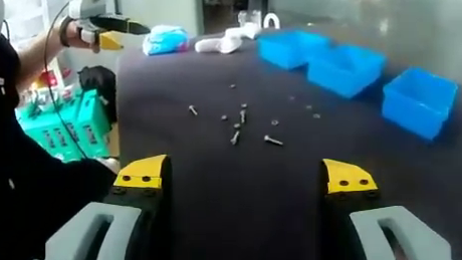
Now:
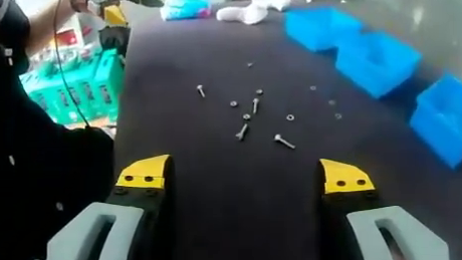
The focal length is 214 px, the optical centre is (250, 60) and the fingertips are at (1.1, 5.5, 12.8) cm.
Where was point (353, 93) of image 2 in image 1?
[327, 98]
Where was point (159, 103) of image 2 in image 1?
[156, 123]
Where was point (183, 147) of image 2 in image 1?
[180, 155]
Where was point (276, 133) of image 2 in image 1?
[265, 134]
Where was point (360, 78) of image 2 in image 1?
[331, 84]
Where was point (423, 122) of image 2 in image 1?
[393, 108]
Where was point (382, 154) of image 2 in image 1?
[361, 140]
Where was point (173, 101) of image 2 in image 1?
[168, 121]
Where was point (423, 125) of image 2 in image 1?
[394, 111]
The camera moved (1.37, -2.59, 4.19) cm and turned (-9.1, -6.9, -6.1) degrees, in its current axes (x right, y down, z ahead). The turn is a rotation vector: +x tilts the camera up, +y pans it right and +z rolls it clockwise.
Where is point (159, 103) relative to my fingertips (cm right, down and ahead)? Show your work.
Same point in image 1: (156, 123)
Lens distortion: too large to triangulate
Depth by eye ≈ 27.8 cm
Right of the camera ≈ -12.9 cm
Down from the camera ≈ 6.1 cm
Offset = (right, down, depth) − fingertips = (-12.9, 6.1, 27.8) − (1.1, 5.5, 12.8) = (-14.0, 0.6, 15.0) cm
Between the fingers? no
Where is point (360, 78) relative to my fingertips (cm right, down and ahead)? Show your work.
Same point in image 1: (331, 84)
Lens distortion: large, but it has little effect on this depth
Corrected for the turn = (331, 84) rotated by (9.1, 6.9, 6.1) degrees = (360, 61)
Disparity in y = 61 − 78 = -17 px
Pixels from centre = 61 − 60 = 1 px
Depth = (focal length × move down − pixels from centre × move ahead) / disparity = (214 × (-2.59) − 1 × 4.19) / (-17) = (-554.26 − 4.19) / (-17) = -558.45 / (-17) = 32.9 cm
Right of the camera ≈ 18.8 cm
Down from the camera ≈ 3.1 cm
Offset = (right, down, depth) − fingertips = (18.8, 3.1, 32.9) − (1.1, 5.5, 12.8) = (17.7, -2.4, 20.1) cm
Between the fingers? no
